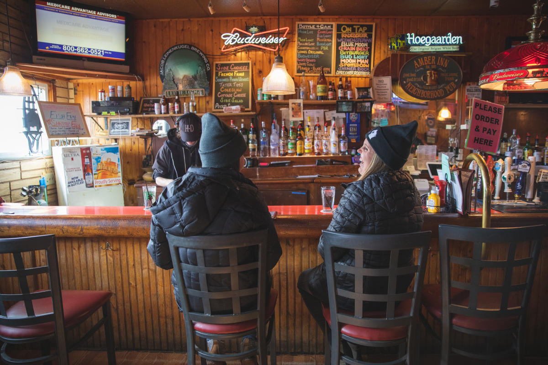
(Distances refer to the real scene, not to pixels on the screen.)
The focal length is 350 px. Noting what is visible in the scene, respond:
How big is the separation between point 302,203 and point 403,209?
2794 millimetres

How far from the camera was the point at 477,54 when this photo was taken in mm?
4766

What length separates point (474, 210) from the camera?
6.97 feet

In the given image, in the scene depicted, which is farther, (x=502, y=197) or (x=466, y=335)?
(x=502, y=197)

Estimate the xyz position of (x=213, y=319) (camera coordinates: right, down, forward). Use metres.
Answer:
(-0.24, 0.55, 1.43)

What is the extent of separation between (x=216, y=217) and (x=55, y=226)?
127cm

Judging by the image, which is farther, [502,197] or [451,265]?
[502,197]

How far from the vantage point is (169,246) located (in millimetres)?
1453

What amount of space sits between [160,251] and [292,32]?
162 inches

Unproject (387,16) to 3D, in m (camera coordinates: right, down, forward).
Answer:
(1.52, -2.24, 4.75)

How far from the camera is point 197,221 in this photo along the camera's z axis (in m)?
1.38

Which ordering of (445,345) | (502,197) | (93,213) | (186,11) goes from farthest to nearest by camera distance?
(186,11), (502,197), (93,213), (445,345)

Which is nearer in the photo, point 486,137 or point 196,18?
point 486,137

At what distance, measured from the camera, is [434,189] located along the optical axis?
2.20 metres

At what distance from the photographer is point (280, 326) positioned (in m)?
2.24

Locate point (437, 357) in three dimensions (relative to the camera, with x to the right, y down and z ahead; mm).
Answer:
(1028, 1106, 2219)

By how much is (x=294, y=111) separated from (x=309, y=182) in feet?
3.30

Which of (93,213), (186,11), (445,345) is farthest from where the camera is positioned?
(186,11)

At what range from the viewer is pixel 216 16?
4.76 metres

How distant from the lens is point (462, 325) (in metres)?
1.49

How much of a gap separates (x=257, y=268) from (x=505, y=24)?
17.1 ft

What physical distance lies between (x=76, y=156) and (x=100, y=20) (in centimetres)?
169

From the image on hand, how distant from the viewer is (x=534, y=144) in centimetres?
487
